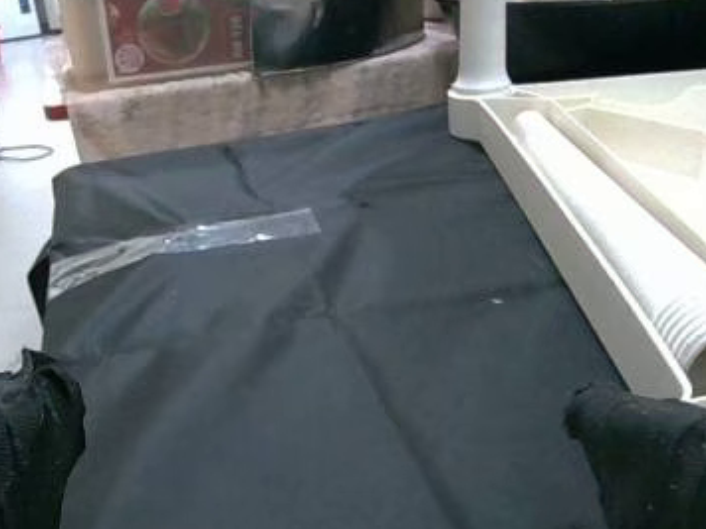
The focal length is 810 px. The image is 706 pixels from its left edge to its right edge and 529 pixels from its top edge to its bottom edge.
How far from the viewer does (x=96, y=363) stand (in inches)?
14.89

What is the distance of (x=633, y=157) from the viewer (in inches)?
21.58

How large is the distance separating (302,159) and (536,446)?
1.266ft

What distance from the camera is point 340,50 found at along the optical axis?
3.305ft

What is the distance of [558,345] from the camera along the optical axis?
1.217 feet

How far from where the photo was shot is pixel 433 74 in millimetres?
1038

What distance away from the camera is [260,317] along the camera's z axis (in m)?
0.410

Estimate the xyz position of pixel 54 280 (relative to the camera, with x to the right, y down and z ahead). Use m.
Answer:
(-0.177, 0.009, 0.471)

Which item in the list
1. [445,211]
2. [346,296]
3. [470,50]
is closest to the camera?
[346,296]

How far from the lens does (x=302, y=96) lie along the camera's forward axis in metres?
0.994

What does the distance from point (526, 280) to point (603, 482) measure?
0.336m

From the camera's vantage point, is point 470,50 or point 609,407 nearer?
point 609,407

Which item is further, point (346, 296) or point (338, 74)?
point (338, 74)

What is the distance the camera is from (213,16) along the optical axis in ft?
3.161

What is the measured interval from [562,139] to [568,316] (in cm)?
20.0

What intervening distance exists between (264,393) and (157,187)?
1.018 ft

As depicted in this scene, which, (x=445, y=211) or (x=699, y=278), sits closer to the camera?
(x=699, y=278)

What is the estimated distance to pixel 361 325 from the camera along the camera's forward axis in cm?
39.6

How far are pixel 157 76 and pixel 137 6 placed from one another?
0.081m

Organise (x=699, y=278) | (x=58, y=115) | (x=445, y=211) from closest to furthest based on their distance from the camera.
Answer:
1. (x=699, y=278)
2. (x=445, y=211)
3. (x=58, y=115)

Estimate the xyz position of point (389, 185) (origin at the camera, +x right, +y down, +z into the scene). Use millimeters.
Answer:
(25, -55, 573)

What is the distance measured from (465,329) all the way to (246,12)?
691 millimetres

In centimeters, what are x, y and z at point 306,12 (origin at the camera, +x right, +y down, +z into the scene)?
(-5.6, -29.6, 97.2)
